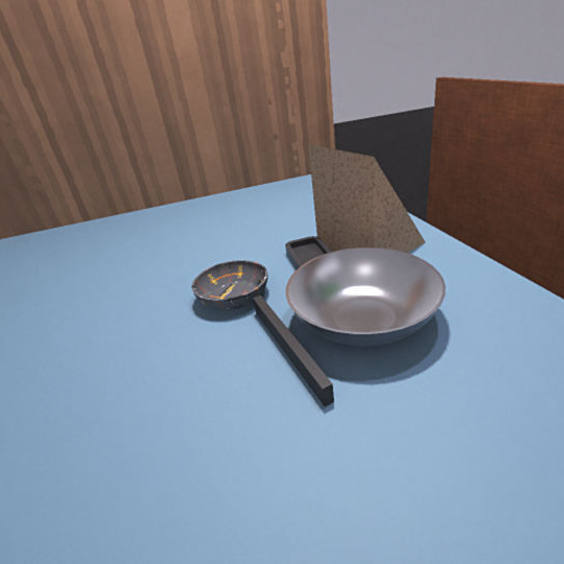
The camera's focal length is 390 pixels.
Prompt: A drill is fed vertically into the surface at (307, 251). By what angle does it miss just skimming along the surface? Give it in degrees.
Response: 89

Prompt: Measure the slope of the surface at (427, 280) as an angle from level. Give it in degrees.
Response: 62

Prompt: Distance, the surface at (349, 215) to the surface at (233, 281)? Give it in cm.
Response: 18

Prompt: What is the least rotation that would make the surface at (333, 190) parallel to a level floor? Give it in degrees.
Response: 90

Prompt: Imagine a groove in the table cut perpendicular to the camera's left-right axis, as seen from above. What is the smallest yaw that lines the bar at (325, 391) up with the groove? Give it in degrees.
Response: 20

